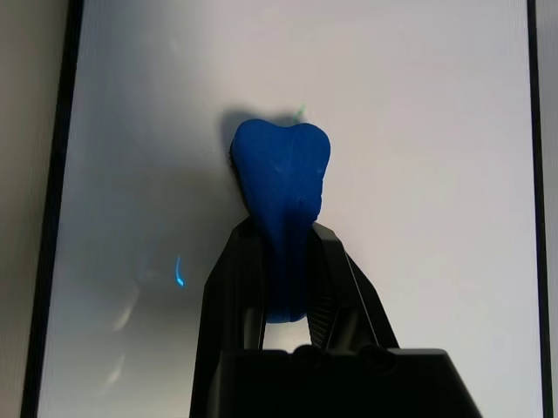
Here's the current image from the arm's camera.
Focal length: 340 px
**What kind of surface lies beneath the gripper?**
A smooth, whitish surface with dark edges

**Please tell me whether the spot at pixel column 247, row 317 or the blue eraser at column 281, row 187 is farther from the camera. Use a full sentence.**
Checking the spot at pixel column 247, row 317 against the blue eraser at column 281, row 187, the farther from the camera turns out to be the blue eraser at column 281, row 187.

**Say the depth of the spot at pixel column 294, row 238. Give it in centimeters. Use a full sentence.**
In camera coordinates, the spot at pixel column 294, row 238 has a depth of 12.5 cm.

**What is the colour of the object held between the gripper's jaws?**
Dark blue

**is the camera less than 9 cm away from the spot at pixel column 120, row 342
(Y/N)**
N

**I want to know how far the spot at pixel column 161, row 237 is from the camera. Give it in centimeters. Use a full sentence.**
From the viewpoint of this photo, the spot at pixel column 161, row 237 is 15.2 cm away.

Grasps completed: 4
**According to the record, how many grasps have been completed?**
4 grasps

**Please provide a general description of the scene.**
A black gripper holds a blue, bone-shaped object above a smooth, pale surface. The surface is bordered by dark strips on the left and right, and it shows soft shadows and a few faint reflections.

